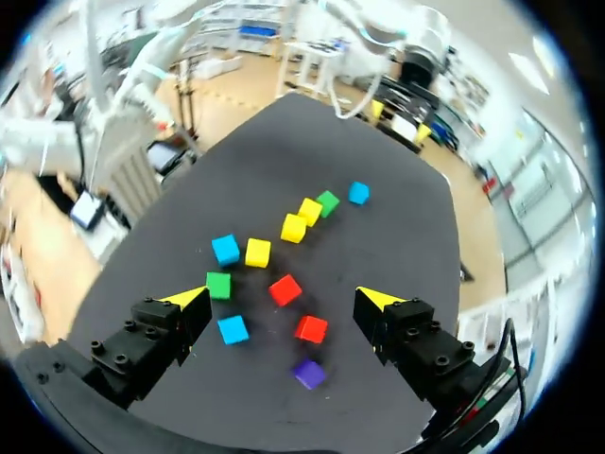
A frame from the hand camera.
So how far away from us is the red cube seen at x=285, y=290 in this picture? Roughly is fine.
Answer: About 10 inches.
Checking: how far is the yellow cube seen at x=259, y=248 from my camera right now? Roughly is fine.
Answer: About 10 inches.
